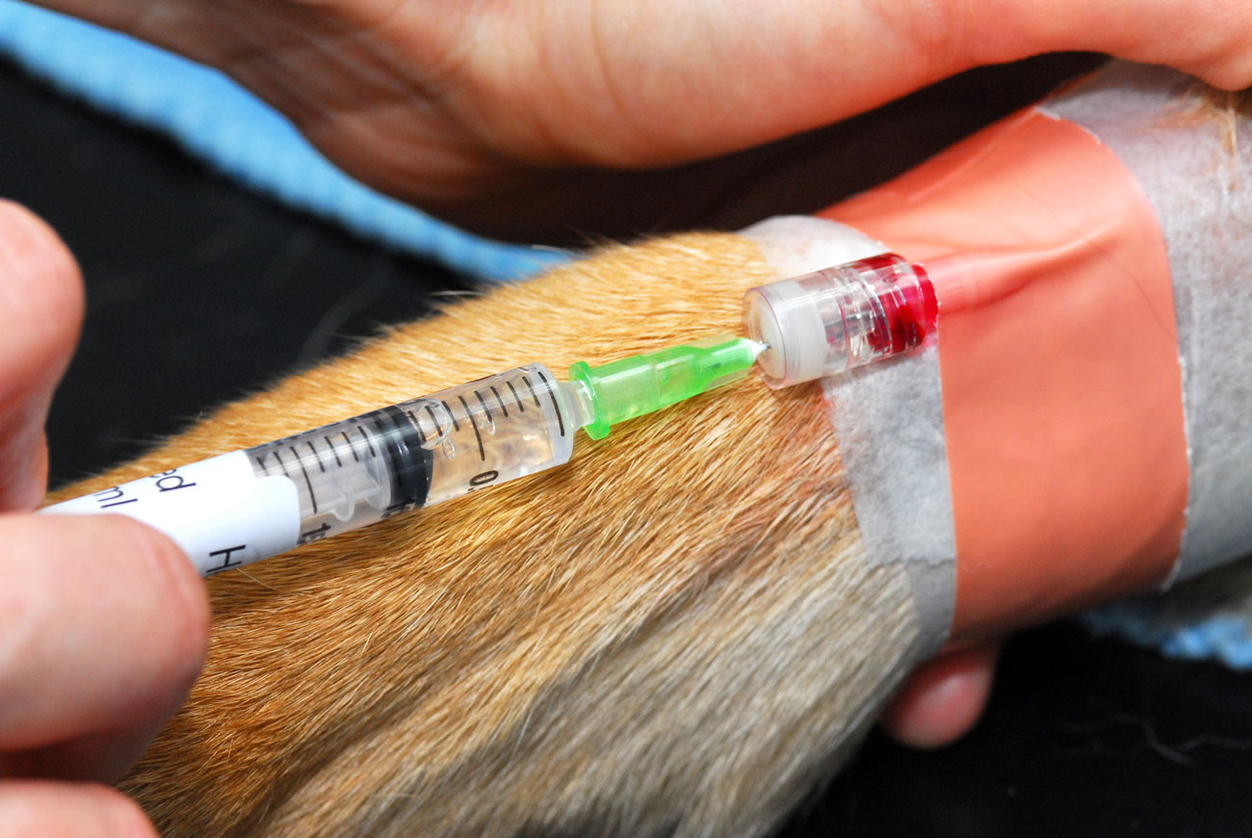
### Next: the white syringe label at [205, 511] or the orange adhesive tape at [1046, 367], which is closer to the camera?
white syringe label

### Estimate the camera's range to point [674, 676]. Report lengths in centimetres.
13.8

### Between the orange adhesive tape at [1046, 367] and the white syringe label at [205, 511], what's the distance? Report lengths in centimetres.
8.5

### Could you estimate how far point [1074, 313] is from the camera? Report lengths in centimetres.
13.5

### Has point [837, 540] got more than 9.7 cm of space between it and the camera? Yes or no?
yes

